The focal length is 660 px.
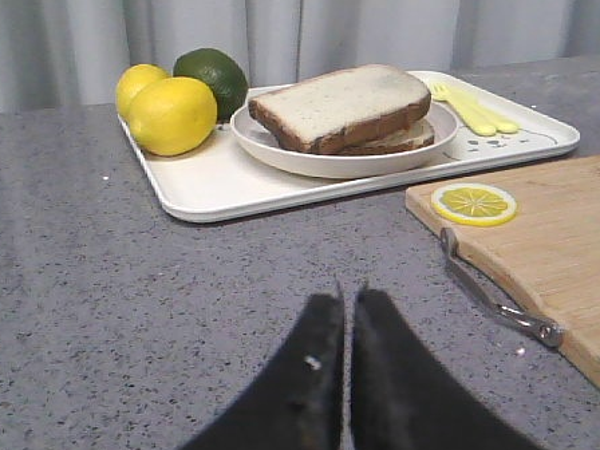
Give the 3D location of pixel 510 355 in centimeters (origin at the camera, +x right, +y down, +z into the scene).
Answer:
(10.8, 6.7, 33.6)

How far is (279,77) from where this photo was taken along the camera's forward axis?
776mm

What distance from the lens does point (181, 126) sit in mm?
551

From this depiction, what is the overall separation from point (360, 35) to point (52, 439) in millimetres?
667

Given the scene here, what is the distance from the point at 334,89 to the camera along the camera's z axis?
572mm

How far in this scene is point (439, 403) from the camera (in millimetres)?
80

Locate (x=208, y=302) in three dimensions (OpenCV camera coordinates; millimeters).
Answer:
(-51, 43, 380)

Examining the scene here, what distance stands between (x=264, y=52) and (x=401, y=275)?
0.443 metres

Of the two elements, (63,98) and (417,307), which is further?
(63,98)

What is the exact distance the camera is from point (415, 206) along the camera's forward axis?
0.468 metres

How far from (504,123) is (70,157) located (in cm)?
40.4

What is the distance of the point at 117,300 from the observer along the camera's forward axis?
0.385 m

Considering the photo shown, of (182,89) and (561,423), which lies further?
(182,89)

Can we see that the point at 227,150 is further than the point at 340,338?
Yes

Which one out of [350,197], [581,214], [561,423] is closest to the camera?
[561,423]

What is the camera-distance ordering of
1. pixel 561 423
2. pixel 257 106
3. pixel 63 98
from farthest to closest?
pixel 63 98 → pixel 257 106 → pixel 561 423

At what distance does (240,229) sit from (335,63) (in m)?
0.433

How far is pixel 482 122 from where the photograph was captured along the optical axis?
0.633 metres

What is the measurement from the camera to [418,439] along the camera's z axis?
0.235ft

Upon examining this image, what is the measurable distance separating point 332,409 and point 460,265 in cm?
31.9

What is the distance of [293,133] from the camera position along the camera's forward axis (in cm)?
51.2

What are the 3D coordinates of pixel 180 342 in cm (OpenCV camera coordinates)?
(-6.1, 6.0, 34.9)

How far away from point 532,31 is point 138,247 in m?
0.684
